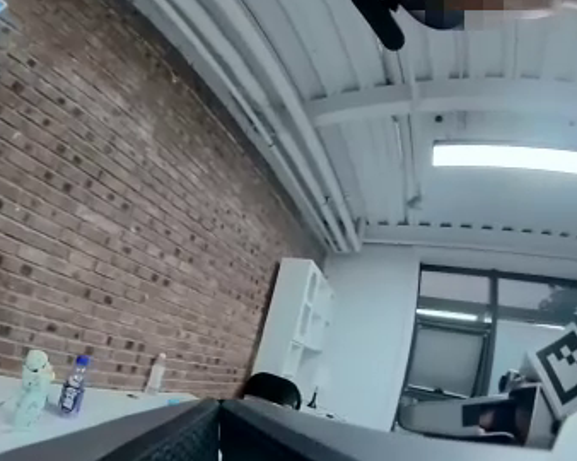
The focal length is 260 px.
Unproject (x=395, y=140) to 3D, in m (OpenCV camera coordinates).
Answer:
(0.884, -0.734, 2.163)

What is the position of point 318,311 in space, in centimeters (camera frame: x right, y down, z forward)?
(28.8, 71.6, 230.0)

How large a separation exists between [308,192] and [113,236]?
179.5 centimetres

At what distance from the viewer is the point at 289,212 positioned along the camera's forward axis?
2.454m

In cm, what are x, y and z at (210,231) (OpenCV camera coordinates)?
(-44.9, -0.2, 147.4)

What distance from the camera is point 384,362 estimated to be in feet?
8.462

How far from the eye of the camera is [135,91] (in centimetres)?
101.9

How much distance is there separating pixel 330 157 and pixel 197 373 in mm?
2126

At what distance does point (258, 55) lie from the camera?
1261 mm

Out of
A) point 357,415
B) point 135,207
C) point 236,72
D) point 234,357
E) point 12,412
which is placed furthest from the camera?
point 357,415

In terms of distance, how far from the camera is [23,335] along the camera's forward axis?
52.6cm

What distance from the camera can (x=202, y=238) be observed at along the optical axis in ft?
4.609

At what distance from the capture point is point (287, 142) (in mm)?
1834

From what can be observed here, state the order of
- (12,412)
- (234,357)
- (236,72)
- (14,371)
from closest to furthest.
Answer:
(12,412), (14,371), (236,72), (234,357)

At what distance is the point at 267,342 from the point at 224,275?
0.670 m

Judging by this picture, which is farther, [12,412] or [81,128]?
[81,128]

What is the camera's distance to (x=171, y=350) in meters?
1.156

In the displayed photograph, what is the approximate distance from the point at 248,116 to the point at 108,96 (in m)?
0.967

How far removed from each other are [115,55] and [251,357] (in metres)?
2.126

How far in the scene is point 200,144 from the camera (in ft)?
4.635

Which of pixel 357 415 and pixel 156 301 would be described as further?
pixel 357 415

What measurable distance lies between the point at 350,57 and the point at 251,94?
696 mm

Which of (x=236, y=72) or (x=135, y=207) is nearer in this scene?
(x=135, y=207)
